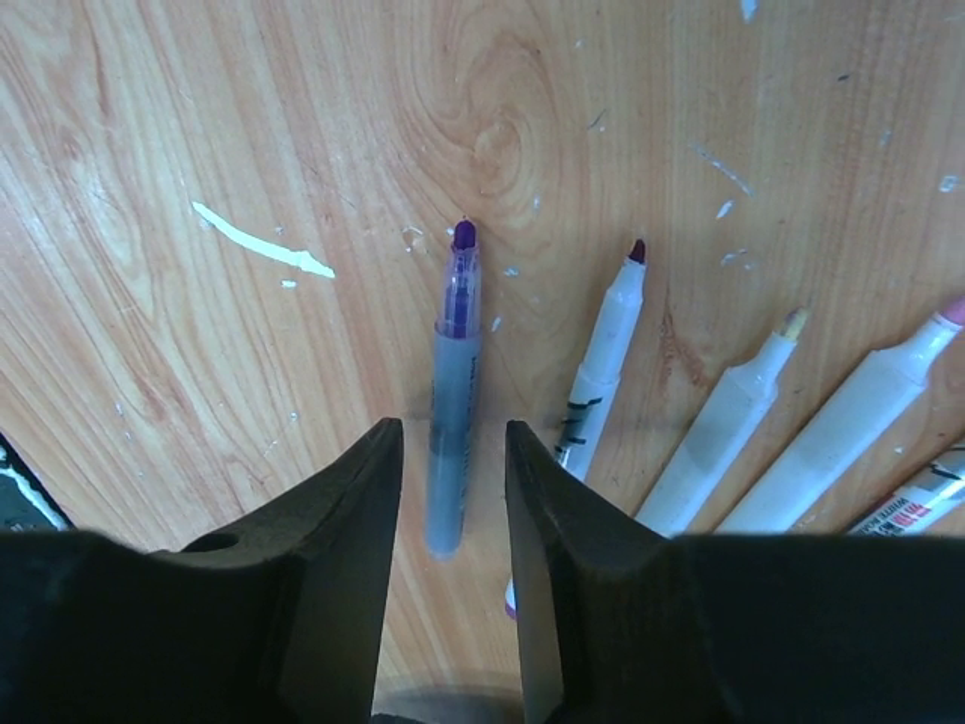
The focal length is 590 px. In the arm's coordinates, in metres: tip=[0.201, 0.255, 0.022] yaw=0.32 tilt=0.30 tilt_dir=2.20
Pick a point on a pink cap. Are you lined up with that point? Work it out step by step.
Pink cap: pixel (953, 312)
Going straight down, the gripper lands at: (453, 431)
Error right in the picture ≈ 0.104 m
Error up in the picture ≈ 0.040 m
Picture right, in the arm's axes = (cos(yaw), sin(yaw)) = (cos(0.32), sin(0.32)) = (0.949, 0.315)
Picture up, in the arm's axes = (-sin(yaw), cos(yaw)) = (-0.315, 0.949)
Move = error right × picture right + error up × picture up = 0.104 × (0.949, 0.315) + 0.040 × (-0.315, 0.949) = (0.086, 0.071) m
Target = tip + move = (0.201, 0.255) + (0.086, 0.071) = (0.287, 0.326) m
Length of the move = √(0.086² + 0.071²) = 0.112 m
Lined up (within 0.02 m)? 0.112 ≥ 0.02, so no
